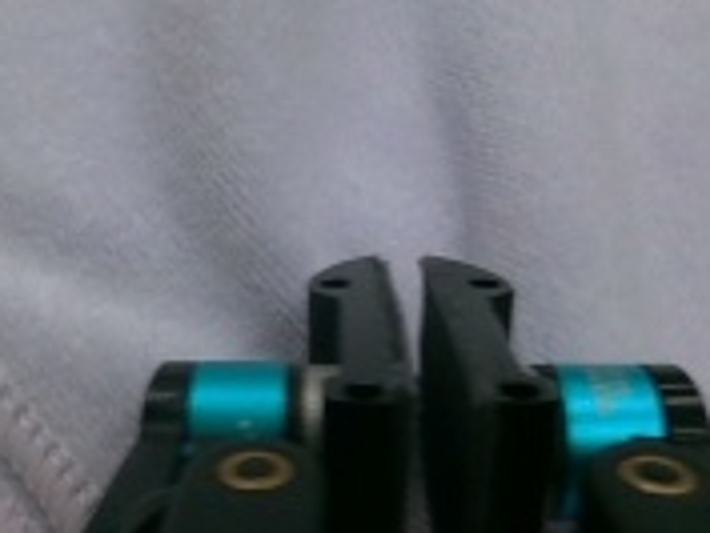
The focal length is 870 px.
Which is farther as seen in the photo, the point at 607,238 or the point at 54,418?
the point at 607,238

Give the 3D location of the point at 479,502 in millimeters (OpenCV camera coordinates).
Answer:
(11, 21, 78)

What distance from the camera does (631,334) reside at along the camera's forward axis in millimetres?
117

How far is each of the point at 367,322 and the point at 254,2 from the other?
7.2cm

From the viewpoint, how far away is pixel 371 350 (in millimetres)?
84

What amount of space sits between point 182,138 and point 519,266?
49 mm

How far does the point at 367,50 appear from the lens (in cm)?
14.4

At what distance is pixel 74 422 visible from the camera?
8.7cm

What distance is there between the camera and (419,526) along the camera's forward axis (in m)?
0.092

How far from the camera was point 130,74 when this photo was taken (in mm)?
122

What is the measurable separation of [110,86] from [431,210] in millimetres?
48

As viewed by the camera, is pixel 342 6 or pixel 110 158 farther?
pixel 342 6

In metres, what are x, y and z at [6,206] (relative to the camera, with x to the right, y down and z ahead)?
(-0.041, -0.007, 0.100)

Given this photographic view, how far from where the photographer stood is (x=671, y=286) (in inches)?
5.02

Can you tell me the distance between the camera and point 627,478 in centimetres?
7.0

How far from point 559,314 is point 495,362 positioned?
3.6 centimetres

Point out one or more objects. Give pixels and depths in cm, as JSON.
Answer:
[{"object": "towel", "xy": [671, 54], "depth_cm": 16.9}]

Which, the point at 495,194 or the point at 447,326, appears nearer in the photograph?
the point at 447,326
